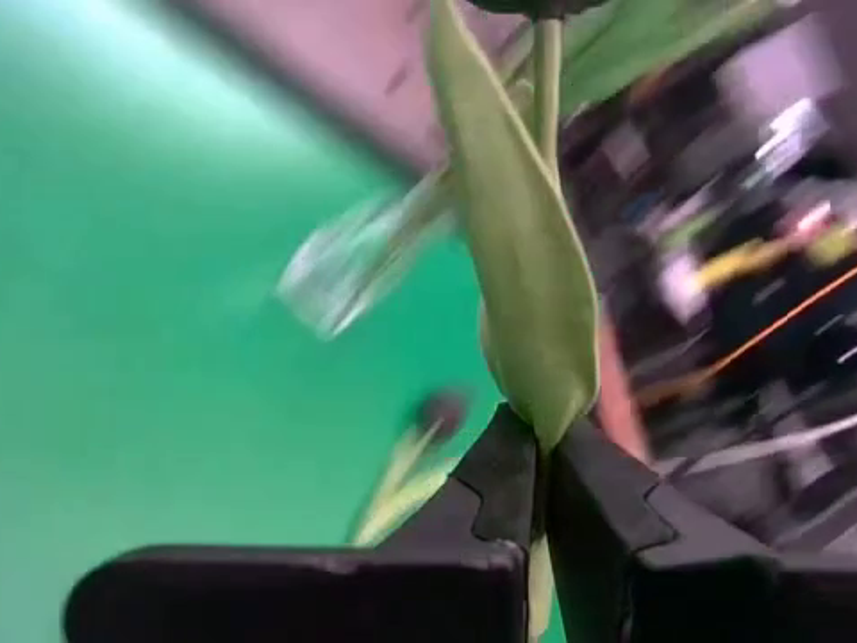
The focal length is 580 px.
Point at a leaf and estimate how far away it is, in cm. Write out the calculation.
Location: (536, 284)
Endpoints: (464, 230), (565, 210)
Apparent size = √((565 − 464)² + (230 − 210)²) = 103 px
Actual size ≈ 1.7 cm
Distance = focal length × actual size ÷ apparent size = 580 × 1.7 ÷ 103 = 9.6 cm
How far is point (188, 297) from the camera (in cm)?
30.0
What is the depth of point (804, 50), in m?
2.879
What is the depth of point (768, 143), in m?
2.917
